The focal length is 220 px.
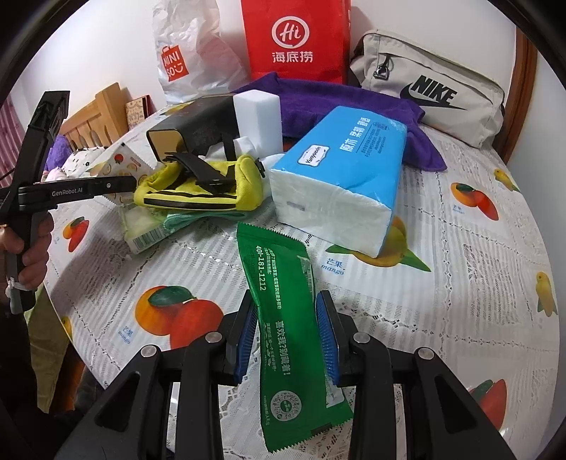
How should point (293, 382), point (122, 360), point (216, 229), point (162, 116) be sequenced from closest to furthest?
point (293, 382)
point (122, 360)
point (216, 229)
point (162, 116)

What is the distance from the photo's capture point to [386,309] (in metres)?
0.13

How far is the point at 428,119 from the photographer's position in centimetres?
31.6

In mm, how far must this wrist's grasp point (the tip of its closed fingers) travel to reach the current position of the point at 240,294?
39

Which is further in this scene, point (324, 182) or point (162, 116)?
point (162, 116)

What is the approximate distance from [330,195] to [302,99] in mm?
351

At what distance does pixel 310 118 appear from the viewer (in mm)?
249

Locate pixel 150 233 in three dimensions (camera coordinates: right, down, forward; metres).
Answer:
(-0.116, -0.006, 0.158)

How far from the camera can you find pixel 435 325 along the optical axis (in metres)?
0.12

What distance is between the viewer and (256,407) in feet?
0.33

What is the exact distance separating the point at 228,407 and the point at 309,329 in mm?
74

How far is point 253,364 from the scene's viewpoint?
0.388 ft

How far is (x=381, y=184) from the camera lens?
5.04 inches

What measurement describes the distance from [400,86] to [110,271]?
53.3cm

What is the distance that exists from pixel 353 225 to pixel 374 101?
1.147 feet

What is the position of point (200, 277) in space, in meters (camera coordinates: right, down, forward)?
(-0.067, 0.028, 0.156)

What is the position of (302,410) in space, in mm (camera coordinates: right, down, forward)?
(7, 81, 81)

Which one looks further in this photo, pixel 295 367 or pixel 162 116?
pixel 162 116

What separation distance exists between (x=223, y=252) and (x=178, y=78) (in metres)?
0.51

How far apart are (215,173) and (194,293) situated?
0.304 ft

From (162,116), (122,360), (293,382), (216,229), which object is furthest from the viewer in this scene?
(162,116)

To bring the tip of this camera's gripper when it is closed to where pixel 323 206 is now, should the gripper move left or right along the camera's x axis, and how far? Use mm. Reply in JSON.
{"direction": "right", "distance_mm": 23}

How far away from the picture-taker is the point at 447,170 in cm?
23.3

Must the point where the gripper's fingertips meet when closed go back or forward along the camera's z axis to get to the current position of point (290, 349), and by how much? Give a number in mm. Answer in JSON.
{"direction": "back", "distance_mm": 35}

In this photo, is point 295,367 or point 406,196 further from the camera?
point 406,196

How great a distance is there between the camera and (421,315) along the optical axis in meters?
0.13

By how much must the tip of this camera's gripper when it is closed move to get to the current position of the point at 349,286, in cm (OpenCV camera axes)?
(4.3, -0.4, 1.8)
